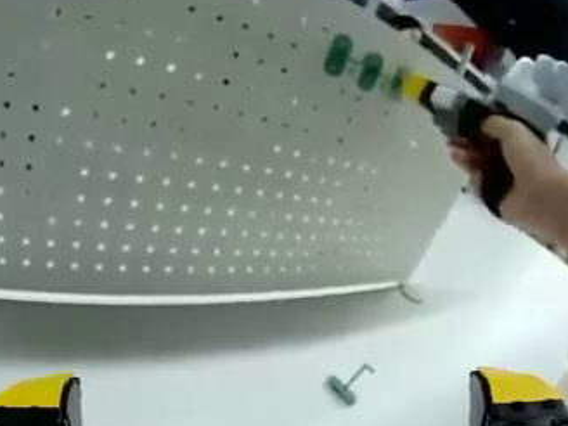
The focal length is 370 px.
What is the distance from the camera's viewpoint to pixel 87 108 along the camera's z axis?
255mm

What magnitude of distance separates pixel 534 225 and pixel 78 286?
0.43m

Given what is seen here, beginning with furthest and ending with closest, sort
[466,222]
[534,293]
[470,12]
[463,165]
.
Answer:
[470,12] → [466,222] → [534,293] → [463,165]

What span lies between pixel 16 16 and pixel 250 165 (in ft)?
0.84

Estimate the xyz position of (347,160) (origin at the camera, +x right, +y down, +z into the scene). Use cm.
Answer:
(7.4, -6.2, 42.4)

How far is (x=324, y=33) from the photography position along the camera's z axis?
0.32 metres

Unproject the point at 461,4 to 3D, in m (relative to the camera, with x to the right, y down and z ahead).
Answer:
(2.169, -2.498, 3.549)

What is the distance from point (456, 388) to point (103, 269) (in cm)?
48.4

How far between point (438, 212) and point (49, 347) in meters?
0.60

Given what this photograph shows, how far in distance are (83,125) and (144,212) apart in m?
0.10

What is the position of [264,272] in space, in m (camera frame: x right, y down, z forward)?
(-0.025, 0.075, 0.460)

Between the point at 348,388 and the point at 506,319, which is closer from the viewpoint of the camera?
the point at 348,388

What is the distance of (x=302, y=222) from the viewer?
443mm

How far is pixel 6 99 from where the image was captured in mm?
215

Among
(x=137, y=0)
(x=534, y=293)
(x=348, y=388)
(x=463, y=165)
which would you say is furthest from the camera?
(x=534, y=293)

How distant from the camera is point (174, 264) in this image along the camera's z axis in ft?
1.25

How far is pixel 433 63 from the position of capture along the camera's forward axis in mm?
409

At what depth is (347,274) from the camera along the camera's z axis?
1.826 feet

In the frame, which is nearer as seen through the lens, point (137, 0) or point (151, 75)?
point (137, 0)

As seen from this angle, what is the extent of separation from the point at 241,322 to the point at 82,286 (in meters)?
0.19

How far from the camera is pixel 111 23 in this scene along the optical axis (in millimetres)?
229

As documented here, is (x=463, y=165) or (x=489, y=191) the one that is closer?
(x=489, y=191)

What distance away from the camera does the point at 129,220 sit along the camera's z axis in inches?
12.95
